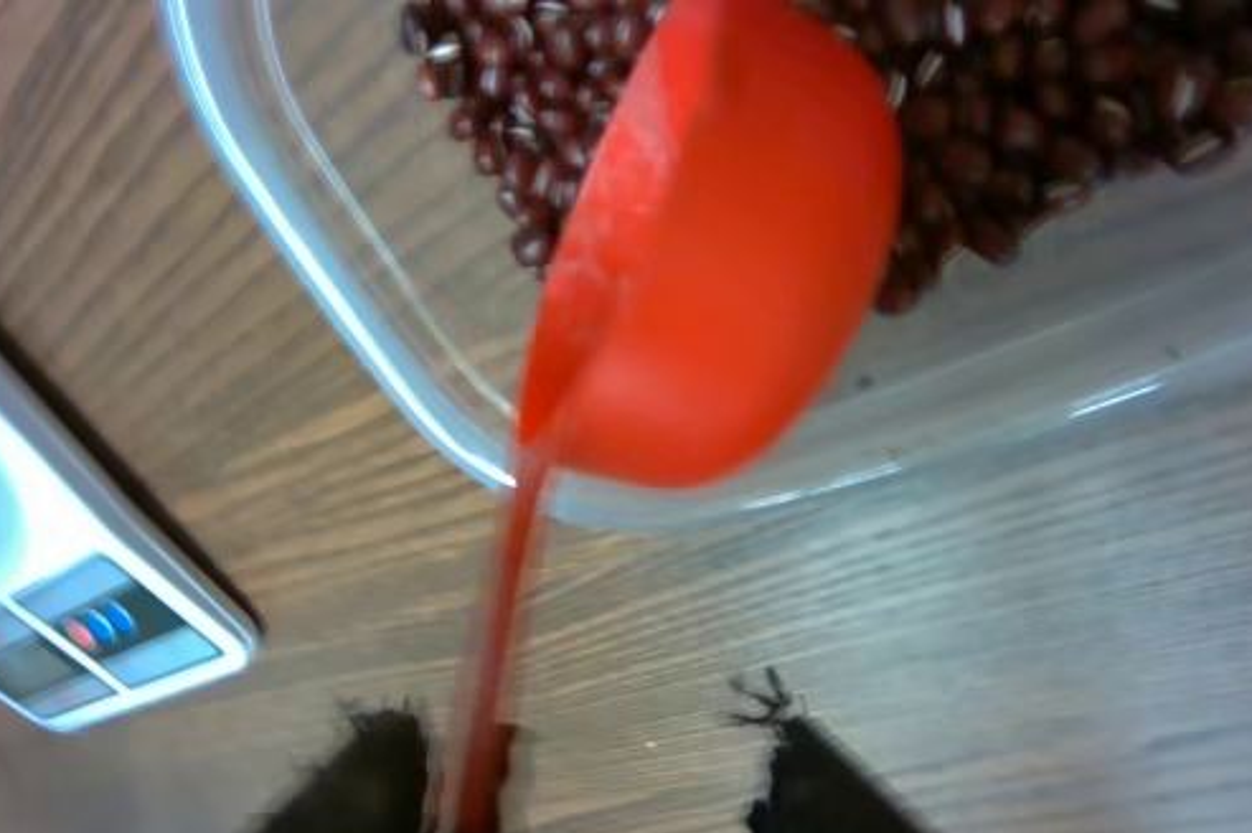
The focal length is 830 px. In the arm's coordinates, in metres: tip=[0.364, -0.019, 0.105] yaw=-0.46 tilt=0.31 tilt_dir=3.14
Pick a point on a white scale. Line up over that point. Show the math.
White scale: pixel (67, 608)
Going straight down, the gripper lands at: (750, 352)
Error right in the picture ≈ -0.227 m
Error up in the picture ≈ -0.121 m
Picture right, in the arm's axes = (cos(yaw), sin(yaw)) = (cos(-0.46), sin(-0.46)) = (0.896, -0.444)
Picture up, in the arm's axes = (-sin(yaw), cos(yaw)) = (0.444, 0.896)
Move = error right · picture right + error up · picture up = -0.227 · (0.896, -0.444) + (-0.121) · (0.444, 0.896) = (-0.257, -0.008) m
New position = tip + move = (0.364, -0.019) + (-0.257, -0.008) = (0.107, -0.027) m
Length of the move = √((-0.257)² + (-0.008)²) = 0.257 m
Lined up before moving (within 0.02 m)? 0.257 ≥ 0.02, so no
